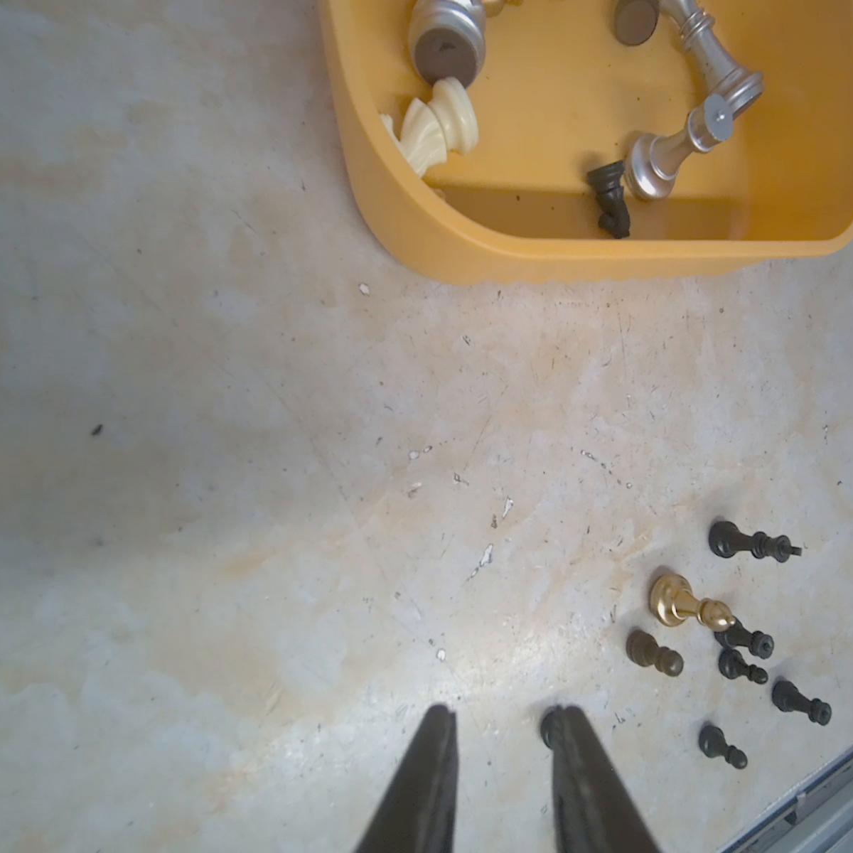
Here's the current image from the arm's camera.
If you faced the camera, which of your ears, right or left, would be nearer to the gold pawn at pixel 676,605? Left.
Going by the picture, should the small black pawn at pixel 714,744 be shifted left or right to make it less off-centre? Left.
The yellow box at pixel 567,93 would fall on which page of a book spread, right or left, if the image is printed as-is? Right.
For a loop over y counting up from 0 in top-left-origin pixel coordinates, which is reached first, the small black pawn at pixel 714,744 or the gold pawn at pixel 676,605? The gold pawn.
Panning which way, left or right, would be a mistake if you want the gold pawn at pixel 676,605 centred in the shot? Left.
